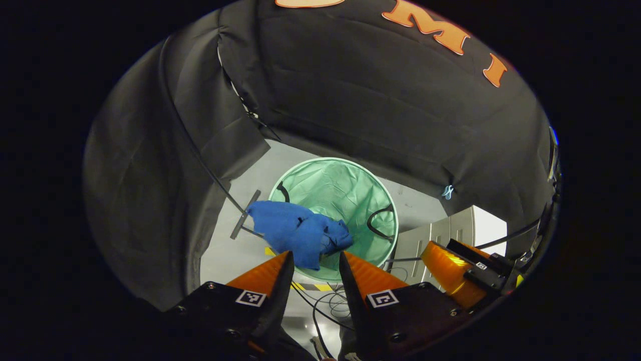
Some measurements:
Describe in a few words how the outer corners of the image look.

Completely black, with heavy vignetting

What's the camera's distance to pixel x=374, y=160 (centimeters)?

97.3cm

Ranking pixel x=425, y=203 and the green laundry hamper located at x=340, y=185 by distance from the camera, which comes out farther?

pixel x=425, y=203

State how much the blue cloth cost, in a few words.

Can't tell from the photo

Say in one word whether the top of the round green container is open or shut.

Open

